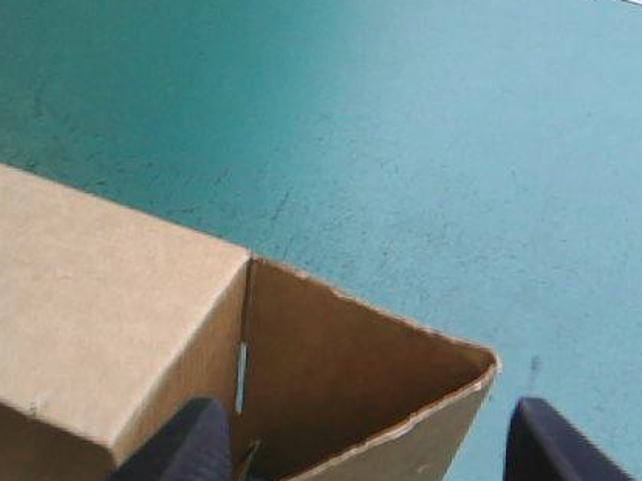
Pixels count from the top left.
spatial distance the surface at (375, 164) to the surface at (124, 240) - 0.28 m
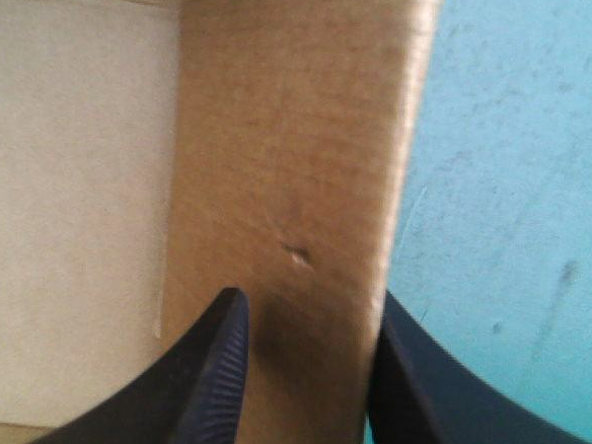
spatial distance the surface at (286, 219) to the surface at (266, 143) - 0.02 m
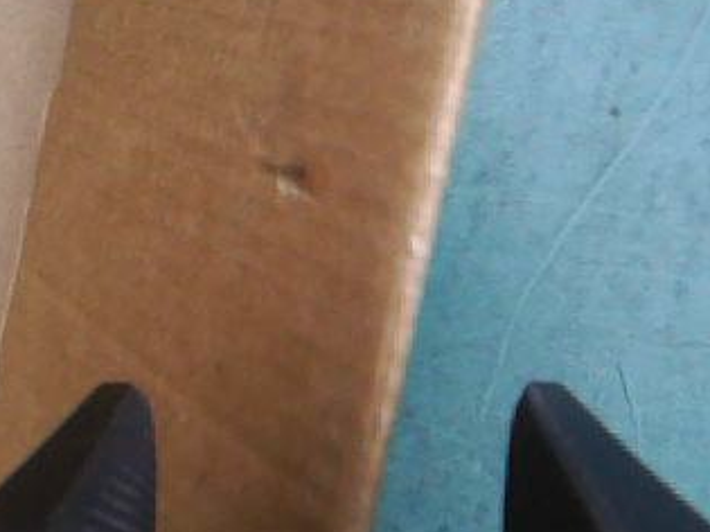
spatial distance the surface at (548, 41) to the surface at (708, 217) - 0.05 m
